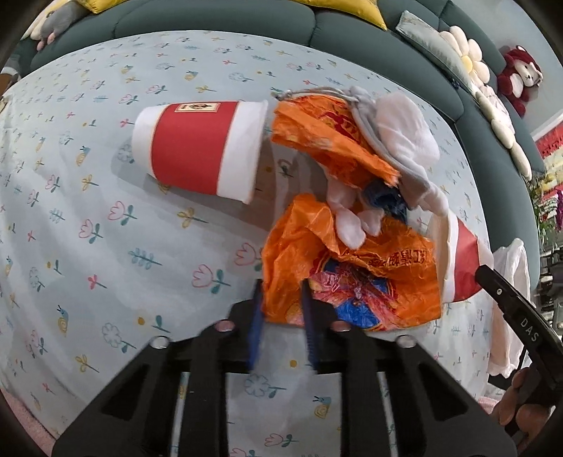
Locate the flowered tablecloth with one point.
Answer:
(70,218)

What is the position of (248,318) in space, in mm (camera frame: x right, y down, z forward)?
(-14, 38, 85)

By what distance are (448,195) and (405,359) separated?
24.7 cm

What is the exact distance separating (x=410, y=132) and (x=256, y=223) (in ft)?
0.387

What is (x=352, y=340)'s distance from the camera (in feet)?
0.225

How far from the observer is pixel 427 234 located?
17.7cm

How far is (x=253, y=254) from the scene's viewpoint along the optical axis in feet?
0.451

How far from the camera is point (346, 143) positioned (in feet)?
0.313

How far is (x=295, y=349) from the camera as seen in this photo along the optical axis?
12.4 centimetres

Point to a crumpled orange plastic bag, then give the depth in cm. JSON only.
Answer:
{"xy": [352, 271], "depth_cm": 13.5}

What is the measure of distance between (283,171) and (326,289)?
0.092m

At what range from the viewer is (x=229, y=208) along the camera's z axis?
14.3 centimetres

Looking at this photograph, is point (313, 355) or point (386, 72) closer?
point (313, 355)

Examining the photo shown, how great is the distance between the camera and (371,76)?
0.261 metres

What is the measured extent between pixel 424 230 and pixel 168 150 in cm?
22.7

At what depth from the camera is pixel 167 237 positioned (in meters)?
0.126

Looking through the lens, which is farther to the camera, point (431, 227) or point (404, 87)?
point (404, 87)

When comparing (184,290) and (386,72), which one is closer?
(184,290)

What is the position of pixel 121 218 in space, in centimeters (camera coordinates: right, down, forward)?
(-11.1, -0.7, 12.0)
